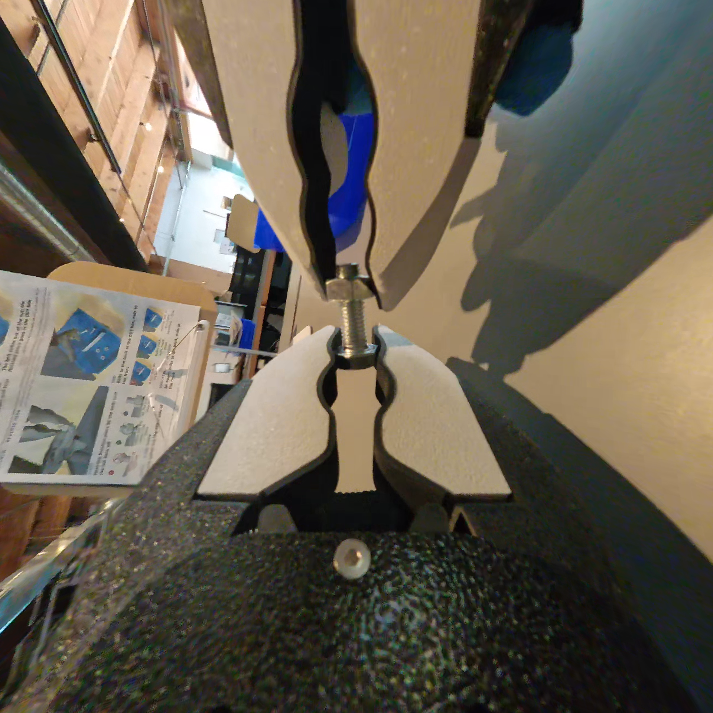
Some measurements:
Query: Distance to pixel (89, 141) exceeds distance to pixel (52, 488) by how much? (Unit: centimetres) Digits only.
Result: 394.9
Query: How far back is pixel (25, 580) relative to pixel (648, 200), as seen by the camera? (Unit: centimetres) Digits only.
Result: 340.8
Query: Say the depth of pixel (670, 204). (Unit: centimetres) Digits only.
Result: 8.3
Query: depth of pixel (283, 416)
(Unit: centimetres) Digits only.
Result: 8.1
Query: Depth to pixel (664, 452), please. (Unit: centimetres) Digits only.
Result: 7.5
